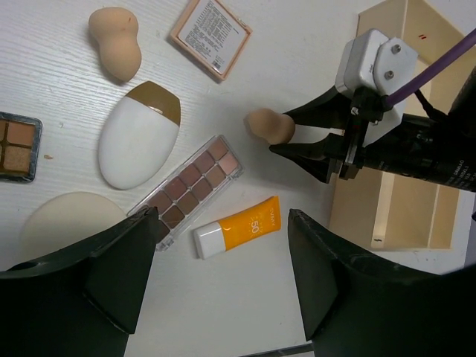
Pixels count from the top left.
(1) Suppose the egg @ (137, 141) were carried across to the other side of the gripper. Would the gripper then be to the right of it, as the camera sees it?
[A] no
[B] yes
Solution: [A] no
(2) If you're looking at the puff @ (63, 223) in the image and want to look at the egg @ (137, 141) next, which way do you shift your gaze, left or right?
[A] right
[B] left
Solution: [A] right
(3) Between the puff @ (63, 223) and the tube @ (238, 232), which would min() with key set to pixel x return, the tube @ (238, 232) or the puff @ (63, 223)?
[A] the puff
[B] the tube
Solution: [A] the puff
